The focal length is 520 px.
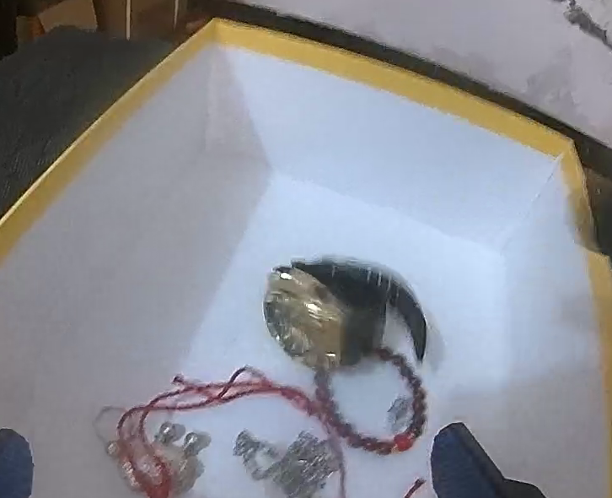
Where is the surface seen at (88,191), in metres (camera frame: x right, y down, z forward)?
(-0.093, -0.026, 0.210)

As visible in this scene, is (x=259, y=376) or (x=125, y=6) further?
(x=125, y=6)

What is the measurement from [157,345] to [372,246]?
155 mm

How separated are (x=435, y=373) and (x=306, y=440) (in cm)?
8.8

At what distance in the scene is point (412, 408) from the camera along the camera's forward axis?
0.263 metres

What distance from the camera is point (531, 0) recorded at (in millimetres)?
1292

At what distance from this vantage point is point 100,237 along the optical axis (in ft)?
0.771

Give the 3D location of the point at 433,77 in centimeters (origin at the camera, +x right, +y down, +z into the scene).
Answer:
(41.4, -54.0, 154.6)

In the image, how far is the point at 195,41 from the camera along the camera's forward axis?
0.911 feet

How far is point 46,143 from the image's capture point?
1.150 feet

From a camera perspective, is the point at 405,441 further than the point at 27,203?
Yes

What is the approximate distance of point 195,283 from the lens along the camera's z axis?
288 mm

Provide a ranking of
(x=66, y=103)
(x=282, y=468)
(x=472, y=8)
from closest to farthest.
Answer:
(x=282, y=468), (x=66, y=103), (x=472, y=8)

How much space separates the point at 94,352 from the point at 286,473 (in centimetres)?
11.2

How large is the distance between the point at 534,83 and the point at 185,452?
5.170 feet

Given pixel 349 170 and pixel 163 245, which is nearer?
pixel 163 245

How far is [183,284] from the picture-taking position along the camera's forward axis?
28.5 centimetres

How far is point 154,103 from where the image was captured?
9.95 inches

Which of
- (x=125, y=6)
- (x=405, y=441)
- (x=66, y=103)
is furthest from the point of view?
(x=125, y=6)

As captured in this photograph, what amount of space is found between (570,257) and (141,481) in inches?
9.49

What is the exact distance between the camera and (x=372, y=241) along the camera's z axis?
344 mm

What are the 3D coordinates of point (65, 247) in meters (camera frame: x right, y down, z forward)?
(-0.102, -0.002, 0.203)

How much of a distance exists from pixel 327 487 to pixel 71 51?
18.28 inches
